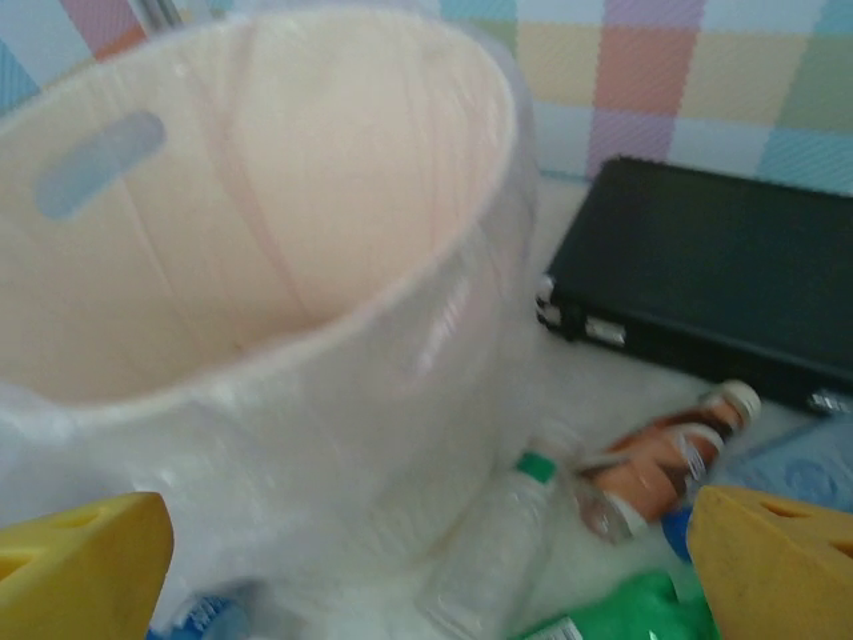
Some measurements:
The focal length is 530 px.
jaw tip to the blue cap at [673, 523] distance (centimeters) ... 31.3
finger-to-bottle at [637, 480] gap (centimeters) ... 28.9
the thin plastic liner left or right of hand ... left
jaw tips to the thin plastic liner forward along the gripper's axis (centimeters) ... 31.8
